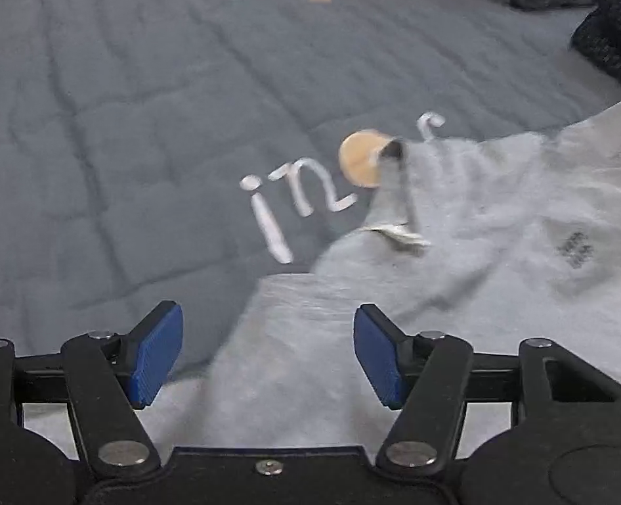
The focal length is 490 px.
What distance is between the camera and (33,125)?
0.31 meters

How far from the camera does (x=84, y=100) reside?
33.6 centimetres

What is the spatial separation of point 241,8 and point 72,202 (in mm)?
317

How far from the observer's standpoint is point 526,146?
1.132 ft

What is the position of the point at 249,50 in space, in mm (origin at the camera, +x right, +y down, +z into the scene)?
(-53, -180, 412)

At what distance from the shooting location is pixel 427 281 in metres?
0.26

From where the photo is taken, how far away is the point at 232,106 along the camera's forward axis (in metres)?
0.35

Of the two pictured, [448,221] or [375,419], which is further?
[448,221]

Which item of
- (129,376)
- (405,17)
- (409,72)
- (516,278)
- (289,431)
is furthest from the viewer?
(405,17)

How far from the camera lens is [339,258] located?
0.874ft

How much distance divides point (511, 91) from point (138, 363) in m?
0.43

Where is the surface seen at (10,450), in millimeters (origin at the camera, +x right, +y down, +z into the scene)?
(-40, 29, 55)

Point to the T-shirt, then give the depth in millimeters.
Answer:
(519, 286), 267 millimeters

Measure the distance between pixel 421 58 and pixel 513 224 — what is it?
21.9cm

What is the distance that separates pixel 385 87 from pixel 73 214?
0.878 feet

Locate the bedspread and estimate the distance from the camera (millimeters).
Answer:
[125,102], 339 millimeters

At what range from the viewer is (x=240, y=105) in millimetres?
352

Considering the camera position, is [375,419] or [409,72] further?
[409,72]

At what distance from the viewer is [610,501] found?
49 mm
